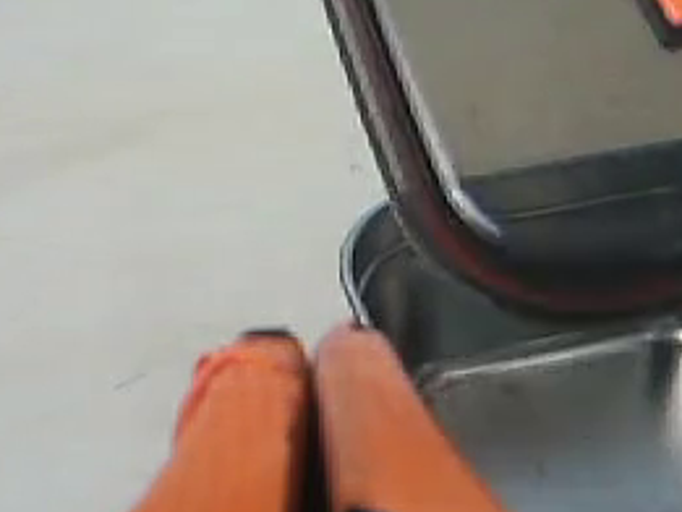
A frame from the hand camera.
**Tell me the distance from the camera to the point at (254,233).
[1] 175.0 in
[2] 82.0 in
[3] 38.4 in
[4] 18.0 in**
4

**Of the two, the point at (416,272) and the point at (244,194), which is closest to the camera?
[1] the point at (244,194)
[2] the point at (416,272)**
2

**how far the point at (244,194) from the point at (66,6)
[1] 7.0 in
[2] 4.9 in**
1

